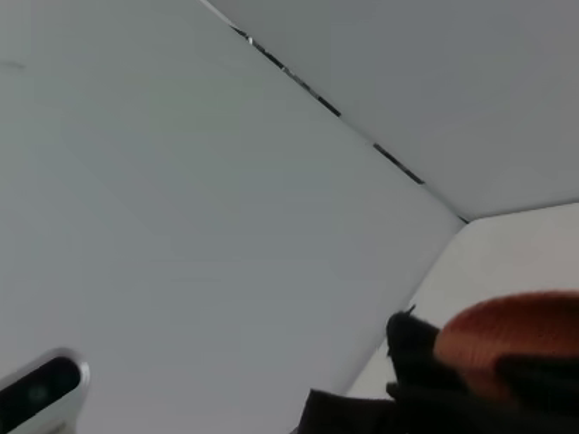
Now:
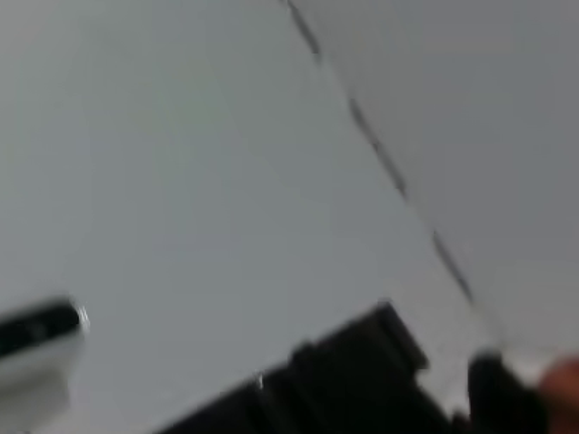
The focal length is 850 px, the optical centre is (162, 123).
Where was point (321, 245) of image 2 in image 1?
[272, 185]
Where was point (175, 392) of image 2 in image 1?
[178, 369]
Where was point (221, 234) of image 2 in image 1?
[175, 207]
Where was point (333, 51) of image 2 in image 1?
[223, 0]
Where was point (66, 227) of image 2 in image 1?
[25, 250]
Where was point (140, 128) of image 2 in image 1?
[64, 133]
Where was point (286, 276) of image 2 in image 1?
[248, 225]
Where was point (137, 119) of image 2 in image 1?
[59, 124]
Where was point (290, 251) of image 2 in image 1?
[245, 200]
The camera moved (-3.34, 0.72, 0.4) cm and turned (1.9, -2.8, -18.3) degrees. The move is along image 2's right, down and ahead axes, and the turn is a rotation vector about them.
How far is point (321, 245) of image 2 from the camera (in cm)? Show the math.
In image 1: (272, 185)
Lens distortion: small
With the camera's turn undone = (272, 185) rotated by (-1.9, 2.8, 18.3) degrees = (284, 252)
Disparity in x = 284 - 321 = -37 px
Pixels from centre = 284 - 162 = 122 px
Depth = (focal length · move right - pixels from centre · move ahead) / disparity = (850 · (-3.34) - 122 · 0.4) / (-37) = (-2839 - 48.8) / (-37) = -2887.8 / (-37) = 78.0 cm
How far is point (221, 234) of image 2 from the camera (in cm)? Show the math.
In image 1: (175, 207)
Lens distortion: small
With the camera's turn undone = (175, 207) rotated by (-1.9, 2.8, 18.3) degrees = (184, 242)
Disparity in x = 184 - 221 = -37 px
Pixels from centre = 184 - 162 = 22 px
Depth = (focal length · move right - pixels from centre · move ahead) / disparity = (850 · (-3.34) - 22 · 0.4) / (-37) = (-2839 - 8.8) / (-37) = -2847.8 / (-37) = 77.0 cm
